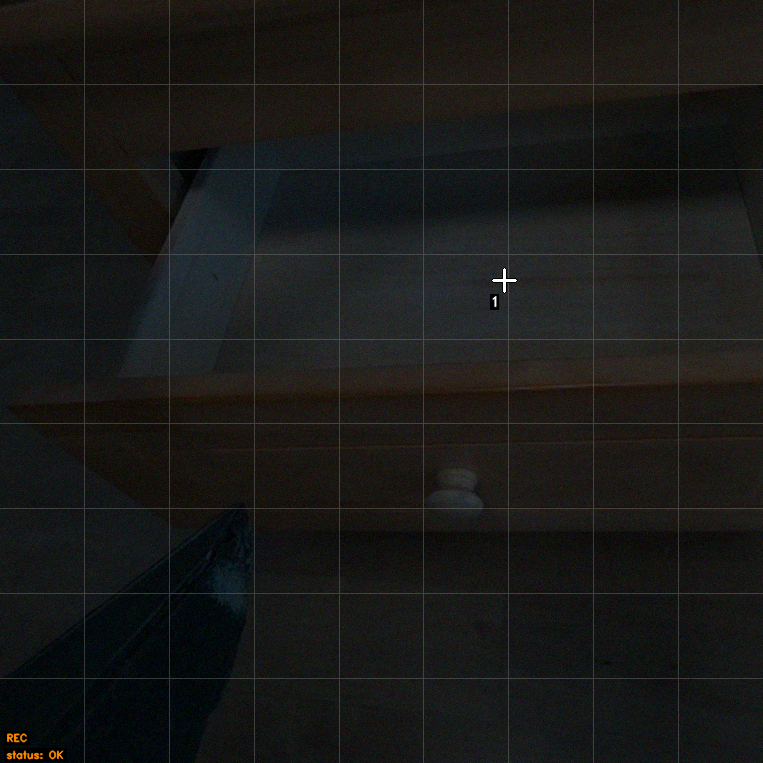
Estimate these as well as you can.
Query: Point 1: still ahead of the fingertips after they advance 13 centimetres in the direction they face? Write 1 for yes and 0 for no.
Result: 1
